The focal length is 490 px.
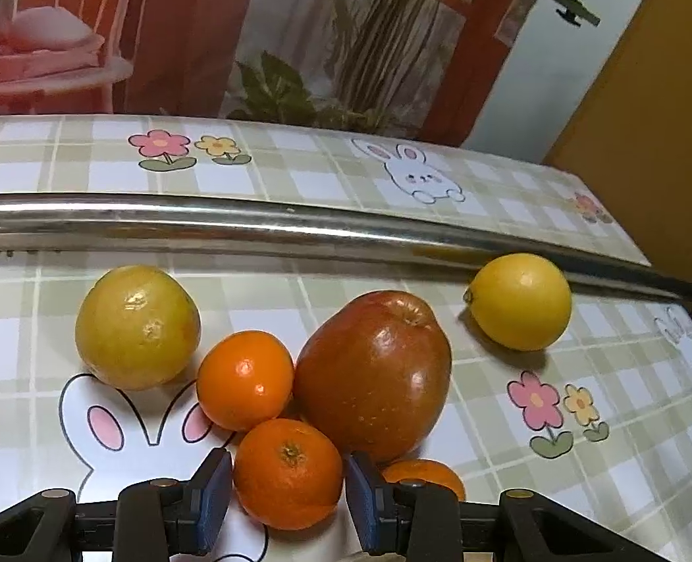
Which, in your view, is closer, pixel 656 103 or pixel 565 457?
pixel 565 457

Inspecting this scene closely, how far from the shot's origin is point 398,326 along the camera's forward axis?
6.92 inches

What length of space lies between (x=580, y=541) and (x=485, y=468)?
14.8 cm

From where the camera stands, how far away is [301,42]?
1.689 ft

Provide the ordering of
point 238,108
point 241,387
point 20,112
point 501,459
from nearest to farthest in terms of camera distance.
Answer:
point 241,387
point 501,459
point 20,112
point 238,108

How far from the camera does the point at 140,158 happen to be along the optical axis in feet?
0.92

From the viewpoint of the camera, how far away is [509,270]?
25.5cm

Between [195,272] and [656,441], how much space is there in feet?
1.03

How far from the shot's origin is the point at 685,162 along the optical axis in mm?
496

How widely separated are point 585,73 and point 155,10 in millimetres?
941

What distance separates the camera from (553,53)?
2.964 ft

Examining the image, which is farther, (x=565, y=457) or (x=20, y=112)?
(x=20, y=112)

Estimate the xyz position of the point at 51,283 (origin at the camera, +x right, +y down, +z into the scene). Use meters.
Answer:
(-0.130, -0.002, 0.192)

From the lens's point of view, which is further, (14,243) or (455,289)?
(455,289)

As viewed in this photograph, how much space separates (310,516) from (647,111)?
60.8 centimetres

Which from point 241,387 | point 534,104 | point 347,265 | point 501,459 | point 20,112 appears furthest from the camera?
point 534,104

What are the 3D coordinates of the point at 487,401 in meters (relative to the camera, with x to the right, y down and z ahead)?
(0.074, 0.060, 0.243)

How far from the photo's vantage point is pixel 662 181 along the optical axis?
0.53 meters

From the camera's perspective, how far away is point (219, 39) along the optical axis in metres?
0.47

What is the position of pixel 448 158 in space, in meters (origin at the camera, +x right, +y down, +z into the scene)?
(0.097, -0.117, 0.450)

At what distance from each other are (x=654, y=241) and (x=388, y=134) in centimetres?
38.5

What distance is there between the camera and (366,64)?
1.868 feet

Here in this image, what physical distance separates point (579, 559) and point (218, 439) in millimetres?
142
